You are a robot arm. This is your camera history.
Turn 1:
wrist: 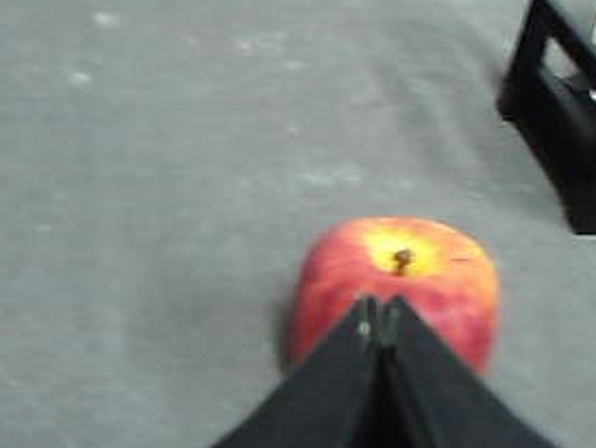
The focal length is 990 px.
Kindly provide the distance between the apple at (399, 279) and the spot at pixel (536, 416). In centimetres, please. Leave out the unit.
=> 9.2
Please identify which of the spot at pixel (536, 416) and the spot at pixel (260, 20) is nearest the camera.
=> spot at pixel (536, 416)
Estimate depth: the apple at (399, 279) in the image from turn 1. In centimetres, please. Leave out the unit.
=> 32.8
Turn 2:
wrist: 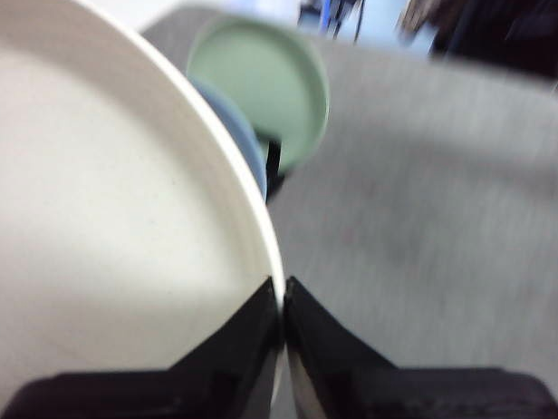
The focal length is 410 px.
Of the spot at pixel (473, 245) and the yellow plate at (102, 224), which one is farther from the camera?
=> spot at pixel (473, 245)
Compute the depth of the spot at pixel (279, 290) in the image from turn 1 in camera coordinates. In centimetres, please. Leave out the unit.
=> 41.3
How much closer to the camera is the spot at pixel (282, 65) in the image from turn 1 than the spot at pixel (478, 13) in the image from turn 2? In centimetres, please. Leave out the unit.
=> 77.6
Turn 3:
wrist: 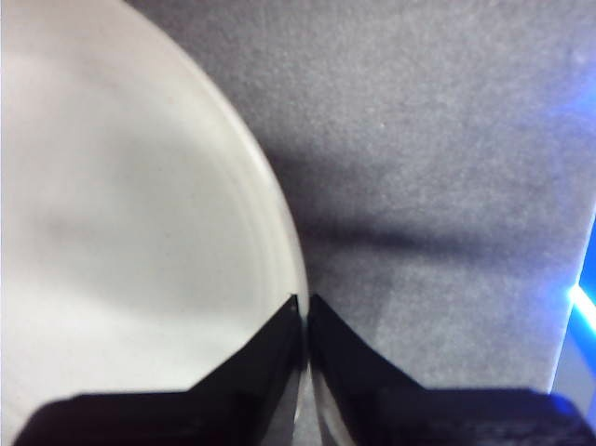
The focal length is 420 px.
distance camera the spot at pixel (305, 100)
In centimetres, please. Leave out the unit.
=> 15.1
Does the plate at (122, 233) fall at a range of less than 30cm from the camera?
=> yes
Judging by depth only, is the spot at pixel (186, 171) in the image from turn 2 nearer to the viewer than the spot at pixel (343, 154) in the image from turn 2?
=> yes
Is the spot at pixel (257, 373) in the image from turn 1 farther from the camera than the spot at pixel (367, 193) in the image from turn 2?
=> no
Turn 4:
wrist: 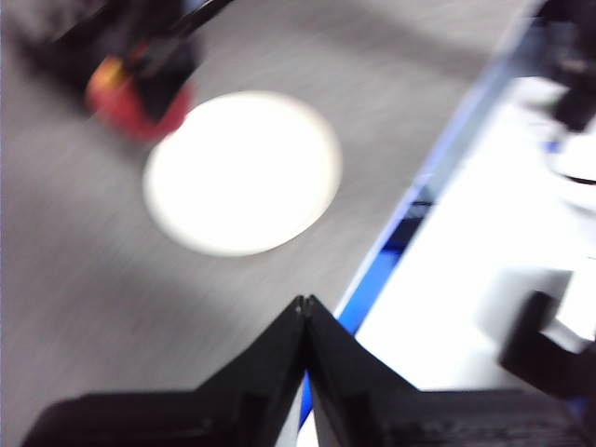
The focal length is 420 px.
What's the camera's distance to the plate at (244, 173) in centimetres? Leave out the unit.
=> 47.8
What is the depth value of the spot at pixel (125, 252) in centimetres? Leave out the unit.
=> 43.5
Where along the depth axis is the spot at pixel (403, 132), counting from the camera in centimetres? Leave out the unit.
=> 51.5
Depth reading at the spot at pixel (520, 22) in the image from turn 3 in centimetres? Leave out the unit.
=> 13.4
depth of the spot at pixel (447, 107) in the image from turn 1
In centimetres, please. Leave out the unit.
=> 56.1
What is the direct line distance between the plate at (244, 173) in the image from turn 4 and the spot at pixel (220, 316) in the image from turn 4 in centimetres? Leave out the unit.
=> 16.2
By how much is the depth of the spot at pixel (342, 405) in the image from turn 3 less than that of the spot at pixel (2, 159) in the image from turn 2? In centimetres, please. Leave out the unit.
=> 7.7
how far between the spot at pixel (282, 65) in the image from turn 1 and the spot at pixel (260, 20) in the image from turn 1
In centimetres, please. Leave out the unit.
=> 5.7
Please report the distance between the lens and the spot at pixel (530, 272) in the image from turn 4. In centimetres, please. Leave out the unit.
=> 44.7
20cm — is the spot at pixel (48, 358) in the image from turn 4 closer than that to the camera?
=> no
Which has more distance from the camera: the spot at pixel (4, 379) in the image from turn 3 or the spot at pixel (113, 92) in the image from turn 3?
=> spot at pixel (4, 379) in the image from turn 3
